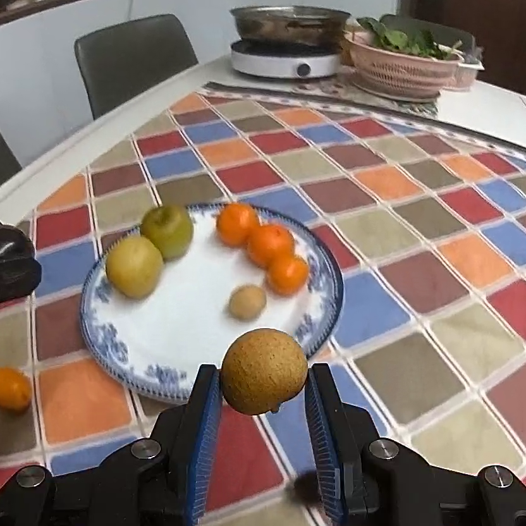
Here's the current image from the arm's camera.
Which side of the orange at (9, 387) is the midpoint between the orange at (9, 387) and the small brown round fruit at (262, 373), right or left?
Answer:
right
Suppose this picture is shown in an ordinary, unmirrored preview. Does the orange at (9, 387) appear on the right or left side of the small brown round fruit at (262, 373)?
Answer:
left
